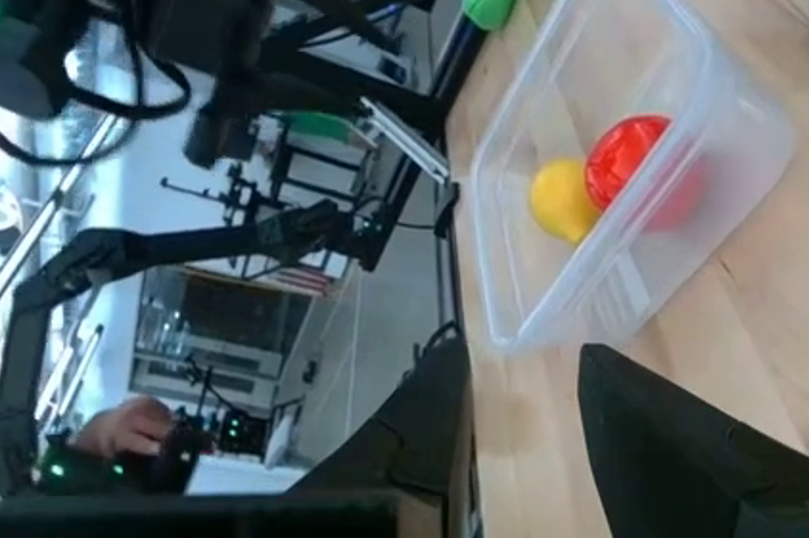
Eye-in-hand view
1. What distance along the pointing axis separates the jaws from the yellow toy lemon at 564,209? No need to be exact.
roughly 0.25 meters
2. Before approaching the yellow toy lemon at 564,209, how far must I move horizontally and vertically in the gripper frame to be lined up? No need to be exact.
0.05 meters to the right / 0.04 meters down
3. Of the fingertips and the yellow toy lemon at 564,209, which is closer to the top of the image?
the yellow toy lemon at 564,209
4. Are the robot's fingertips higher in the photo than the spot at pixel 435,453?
yes
